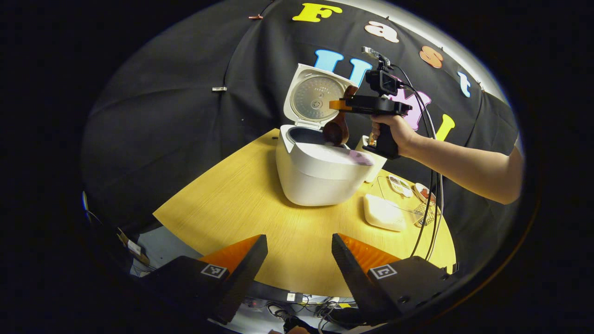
I want to know how far the white rice cooker near (319, 174) is from the pale wooden table near (241, 204). In cm, please. Tell me briefly.
Somewhere around 21.1 cm.
Determine whether the white rice cooker near (319, 174) is positioned at a distance of less than 45 cm from the camera. Return a boolean.
True
I need to know: is the spot at pixel (386, 142) over 12 cm from the camera? Return a boolean.
True
Does the pale wooden table near (241, 204) lie farther from the camera than the spot at pixel (192, 118)? Return a boolean.
False
What's the camera's distance to the spot at pixel (309, 233) (cm)? Tell me briefly.
Close to 33.0 cm.
Can you tell me whether the spot at pixel (222, 266) or the spot at pixel (234, 69) is closer to the camera? Answer in a sentence.
The closer one is the spot at pixel (222, 266).
distance from camera to the spot at pixel (245, 208) (cm)? Tell me briefly.
Roughly 34.0 cm.
please estimate depth for the spot at pixel (310, 93)
In cm, please. Tell me briefly.
About 44.5 cm.
